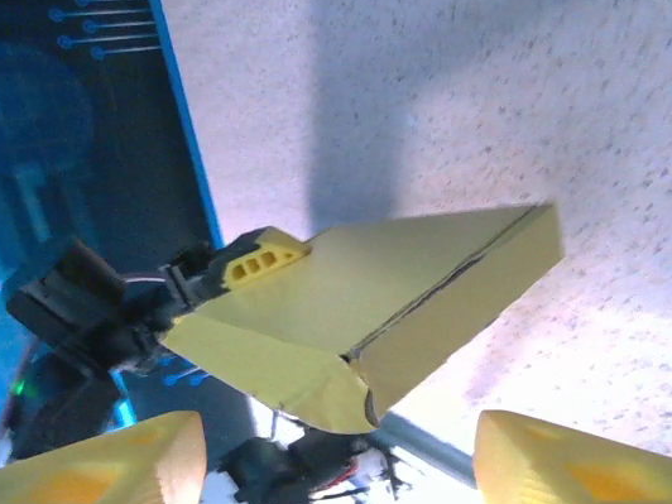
The spot at column 95, row 248 — depth in millimetres? Tell me briefly. -> Estimated at 738 mm.
Distance of the spot at column 15, row 63 from the lens in millimetres? Tell me briefly. -> Maybe 665 mm.
Is the camera more than 800 mm away from the spot at column 301, row 51? -> No
Given the spot at column 244, row 389 and the spot at column 576, row 102, return the one closer to the camera. Tell me briefly. -> The spot at column 244, row 389.
Tell me: the spot at column 632, row 51 or the spot at column 22, row 108, which is nearer the camera? Tell me briefly. -> The spot at column 632, row 51 is closer to the camera.
